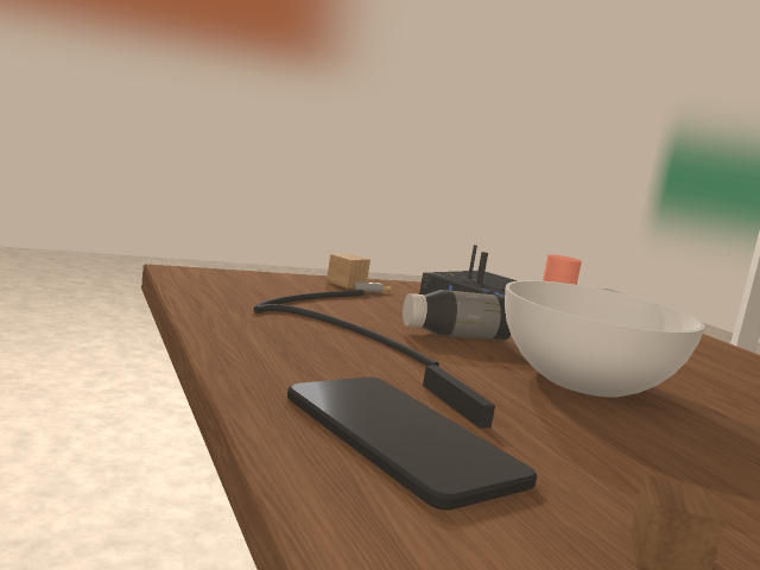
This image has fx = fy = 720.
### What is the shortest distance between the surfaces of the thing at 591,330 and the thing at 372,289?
0.211 m

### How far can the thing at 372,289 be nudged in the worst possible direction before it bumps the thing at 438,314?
0.133 m

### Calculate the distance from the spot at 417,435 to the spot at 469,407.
0.069 m

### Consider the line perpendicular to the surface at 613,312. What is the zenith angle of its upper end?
74°

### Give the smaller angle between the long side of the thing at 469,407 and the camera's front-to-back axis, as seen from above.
28°

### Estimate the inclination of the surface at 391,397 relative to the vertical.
90°

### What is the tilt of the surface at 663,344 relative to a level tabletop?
83°

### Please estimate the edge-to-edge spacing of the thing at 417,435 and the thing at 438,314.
0.152 m

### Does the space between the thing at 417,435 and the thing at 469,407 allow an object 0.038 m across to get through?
no

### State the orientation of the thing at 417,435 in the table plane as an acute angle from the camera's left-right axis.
53°

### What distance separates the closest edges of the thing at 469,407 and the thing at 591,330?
0.078 m

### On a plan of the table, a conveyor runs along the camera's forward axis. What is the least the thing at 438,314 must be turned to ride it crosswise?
14°

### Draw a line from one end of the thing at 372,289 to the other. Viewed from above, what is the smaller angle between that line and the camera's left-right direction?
18°

